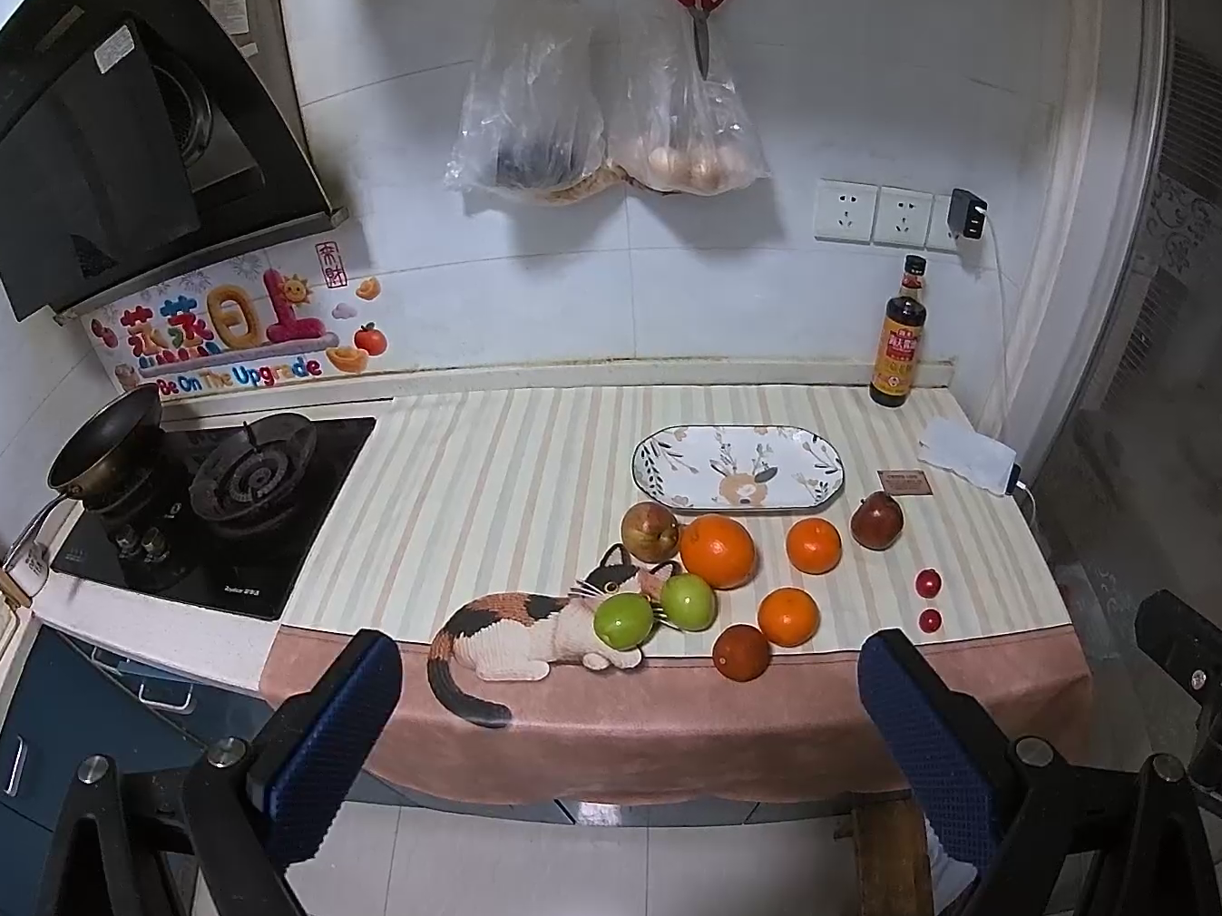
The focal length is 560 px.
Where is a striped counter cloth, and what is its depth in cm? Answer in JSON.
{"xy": [480, 508], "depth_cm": 71.6}
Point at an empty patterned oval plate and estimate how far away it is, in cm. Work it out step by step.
Position in the image: (738, 469)
Opposite edges: (630, 470), (845, 468)
Apparent size = sqrt((845 - 630)**2 + (470 - 468)**2) = 215 px
Actual size ~ 28.4 cm
Depth = focal length * actual size / apparent size = 560 * 28.4 / 215 = 74.0 cm
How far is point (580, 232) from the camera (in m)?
0.729
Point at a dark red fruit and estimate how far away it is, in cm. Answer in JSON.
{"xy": [876, 521], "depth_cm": 60.0}
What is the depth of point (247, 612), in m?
0.592
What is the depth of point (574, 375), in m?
0.889
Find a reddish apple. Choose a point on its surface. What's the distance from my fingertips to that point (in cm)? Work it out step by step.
Where the fingertips would meet: pixel (627, 616), depth ~ 13.1 cm
Reddish apple: pixel (650, 531), depth ~ 60.8 cm
Forward = object depth - fingertip depth = 60.8 - 13.1 = 47.7 cm
Right of the fingertips ~ 2.3 cm
Down from the fingertips ~ 3.1 cm
Distance = sqrt(forward**2 + right**2 + down**2) = sqrt(47.7**2 + 2.3**2 + 3.1**2) = 47.9 cm
